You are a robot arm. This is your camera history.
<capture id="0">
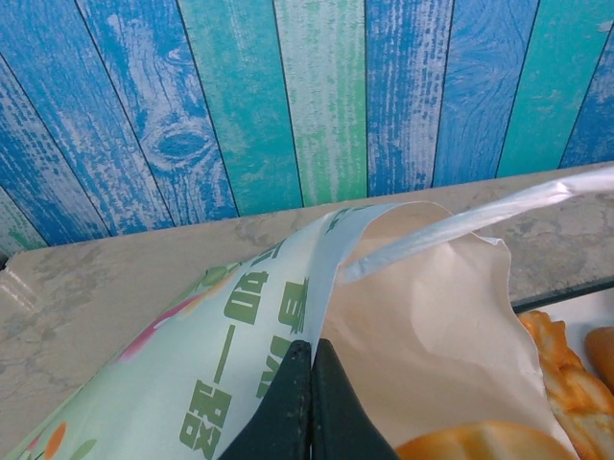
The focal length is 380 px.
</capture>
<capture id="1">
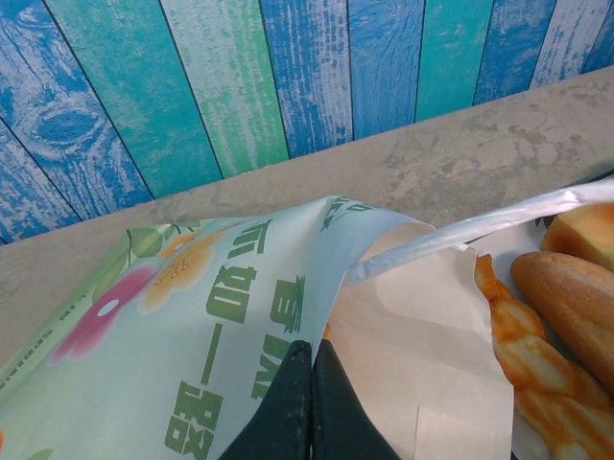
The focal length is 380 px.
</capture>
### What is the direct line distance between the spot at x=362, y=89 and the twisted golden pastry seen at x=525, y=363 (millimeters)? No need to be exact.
362mm

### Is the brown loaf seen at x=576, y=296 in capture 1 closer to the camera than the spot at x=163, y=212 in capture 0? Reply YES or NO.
YES

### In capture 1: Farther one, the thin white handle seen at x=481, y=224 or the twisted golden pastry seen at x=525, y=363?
the twisted golden pastry

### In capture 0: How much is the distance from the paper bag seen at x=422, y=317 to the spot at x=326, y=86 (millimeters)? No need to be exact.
366mm

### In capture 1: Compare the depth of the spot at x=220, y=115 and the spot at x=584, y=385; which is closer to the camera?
the spot at x=584, y=385

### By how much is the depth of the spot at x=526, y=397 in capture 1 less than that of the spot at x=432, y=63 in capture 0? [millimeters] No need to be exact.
174mm

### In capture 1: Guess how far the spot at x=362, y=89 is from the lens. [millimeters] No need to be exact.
482mm

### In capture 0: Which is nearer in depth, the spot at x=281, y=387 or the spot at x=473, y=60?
the spot at x=281, y=387

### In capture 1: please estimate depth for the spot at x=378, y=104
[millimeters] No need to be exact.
504mm

